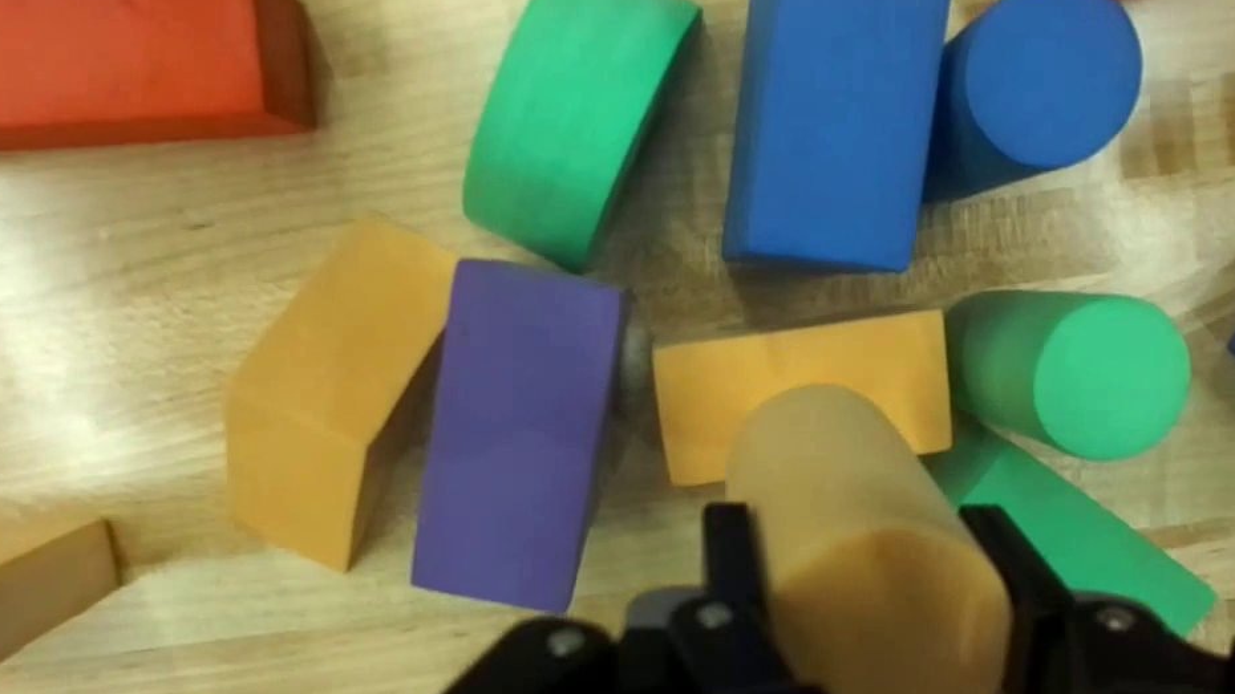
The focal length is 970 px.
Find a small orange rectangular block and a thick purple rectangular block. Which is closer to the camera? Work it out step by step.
Small orange rectangular block: at (319, 388), depth ≈ 24.1 cm
Thick purple rectangular block: at (531, 339), depth ≈ 20.8 cm
Depths: 20.8 < 24.1
Closer: thick purple rectangular block
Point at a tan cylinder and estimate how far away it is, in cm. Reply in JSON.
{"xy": [891, 613], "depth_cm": 14.0}
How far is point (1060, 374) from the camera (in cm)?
21.4
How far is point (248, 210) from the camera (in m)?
0.276
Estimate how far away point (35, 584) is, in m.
0.254
